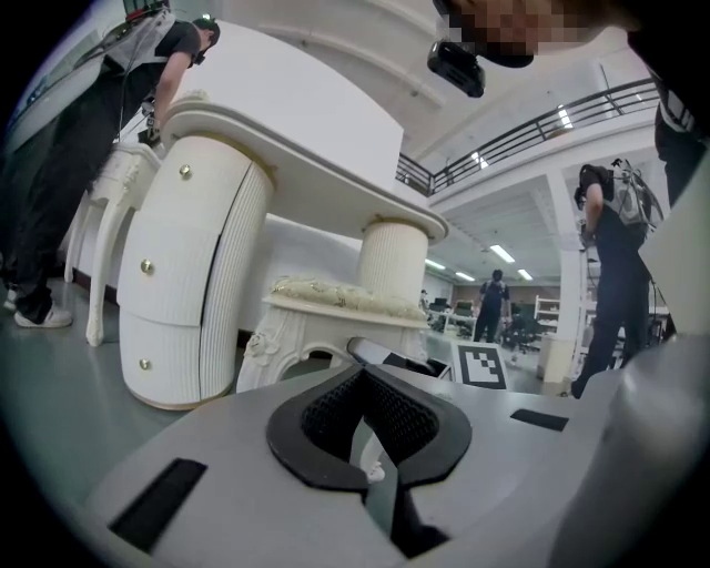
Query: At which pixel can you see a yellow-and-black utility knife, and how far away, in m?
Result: This image doesn't seem to have a yellow-and-black utility knife in it.
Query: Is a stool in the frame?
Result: Yes
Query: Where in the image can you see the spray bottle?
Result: I don't see a spray bottle.
